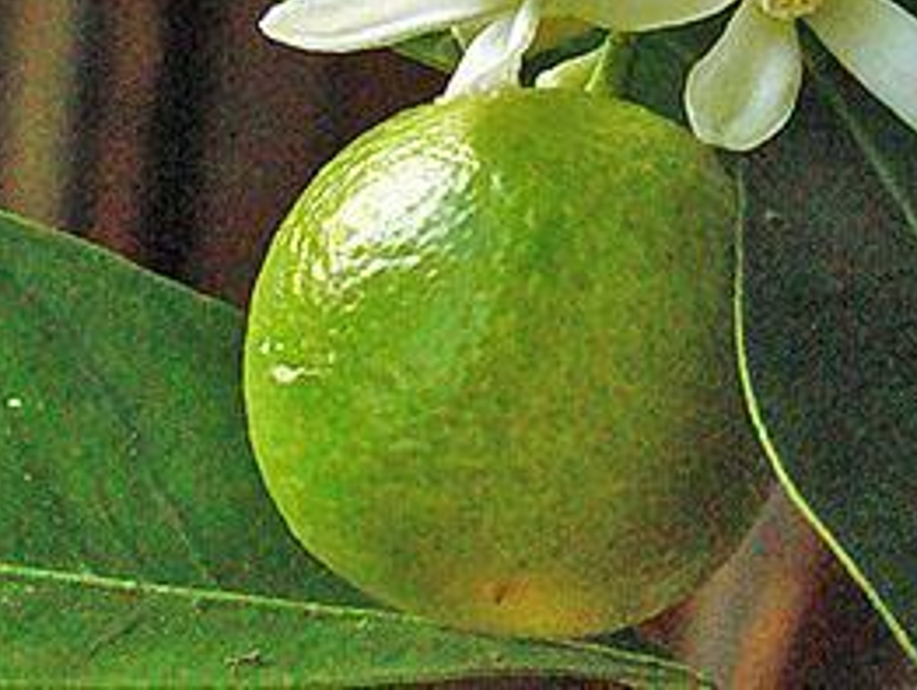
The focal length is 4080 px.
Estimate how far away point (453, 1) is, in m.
0.254
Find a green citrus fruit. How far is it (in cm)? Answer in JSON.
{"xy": [505, 366], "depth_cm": 23.6}
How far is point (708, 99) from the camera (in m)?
0.251
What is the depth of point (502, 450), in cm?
23.6
